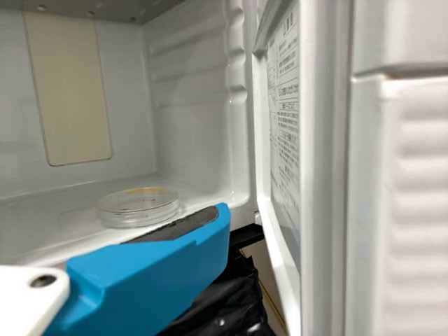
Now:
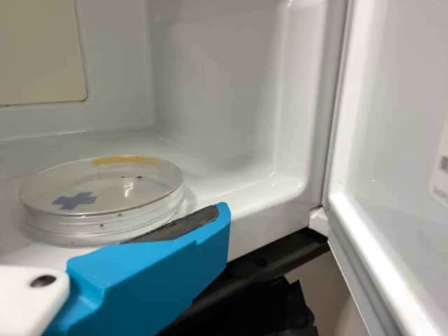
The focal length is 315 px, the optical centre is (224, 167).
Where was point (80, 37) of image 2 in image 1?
[107, 118]
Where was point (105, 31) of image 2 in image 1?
[123, 113]
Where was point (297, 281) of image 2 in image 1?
[251, 256]
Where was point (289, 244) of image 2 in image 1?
[243, 233]
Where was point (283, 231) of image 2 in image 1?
[238, 225]
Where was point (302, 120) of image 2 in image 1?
[243, 160]
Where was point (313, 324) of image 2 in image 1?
[258, 277]
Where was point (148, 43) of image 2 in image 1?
[151, 117]
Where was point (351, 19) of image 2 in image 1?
[257, 109]
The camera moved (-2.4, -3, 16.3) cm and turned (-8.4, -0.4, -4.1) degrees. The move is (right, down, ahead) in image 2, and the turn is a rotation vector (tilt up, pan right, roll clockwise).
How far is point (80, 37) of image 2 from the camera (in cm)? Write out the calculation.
Match in image 1: (107, 118)
Lens distortion: small
Without the rotation = (107, 118) rotated by (8.4, 0.4, 4.1) degrees = (111, 61)
Shift in x = 111 - 80 = 31 px
Pixels from centre = 111 - 224 = -113 px
Depth = (focal length * move right - pixels from centre * move ahead) / shift = (315 * (-2.4) - (-113) * 16.3) / 31 = (-756 - (-1841.9)) / 31 = 1085.9 / 31 = 35.0 cm
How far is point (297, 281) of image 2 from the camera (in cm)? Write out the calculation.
Match in image 1: (251, 256)
Lens distortion: small
Without the rotation = (251, 256) rotated by (8.4, 0.4, 4.1) degrees = (248, 210)
Shift in y = 210 - 281 = -71 px
Pixels from centre = 210 - 167 = 43 px
Depth = (focal length * move down - pixels from centre * move ahead) / shift = (315 * (-3) - 43 * 16.3) / (-71) = (-945 - 700.9) / (-71) = -1645.9 / (-71) = 23.2 cm
